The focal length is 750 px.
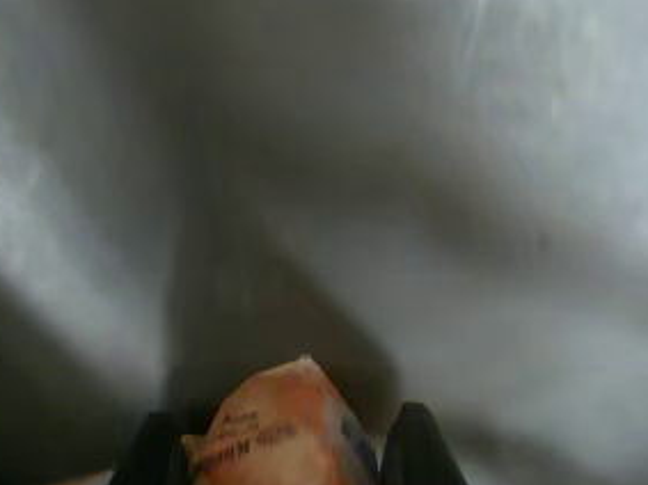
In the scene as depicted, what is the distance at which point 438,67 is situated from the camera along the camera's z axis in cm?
7.6

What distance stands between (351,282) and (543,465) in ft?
0.140

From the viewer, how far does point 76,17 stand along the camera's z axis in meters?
0.069

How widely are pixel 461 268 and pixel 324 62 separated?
0.031m

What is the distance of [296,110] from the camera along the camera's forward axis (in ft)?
0.252

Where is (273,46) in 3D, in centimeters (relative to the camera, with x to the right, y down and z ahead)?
(-0.5, -2.0, 7.3)

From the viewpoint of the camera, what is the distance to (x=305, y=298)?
0.297 ft

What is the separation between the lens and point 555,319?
9.6cm

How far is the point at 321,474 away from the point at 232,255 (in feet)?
0.085

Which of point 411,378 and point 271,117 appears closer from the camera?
point 271,117

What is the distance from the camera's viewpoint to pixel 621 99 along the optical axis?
3.17 inches

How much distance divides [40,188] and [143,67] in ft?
0.060

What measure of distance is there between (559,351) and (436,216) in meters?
0.027

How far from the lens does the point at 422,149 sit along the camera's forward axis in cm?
8.1

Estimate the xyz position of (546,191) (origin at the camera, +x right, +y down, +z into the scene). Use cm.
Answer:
(2.5, -0.6, 8.6)

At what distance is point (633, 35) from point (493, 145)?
1.7cm

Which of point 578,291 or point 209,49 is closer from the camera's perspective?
point 209,49

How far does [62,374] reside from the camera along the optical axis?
92 mm

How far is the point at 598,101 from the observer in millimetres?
80

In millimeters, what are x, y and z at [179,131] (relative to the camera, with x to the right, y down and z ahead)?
(-15, -12, 77)
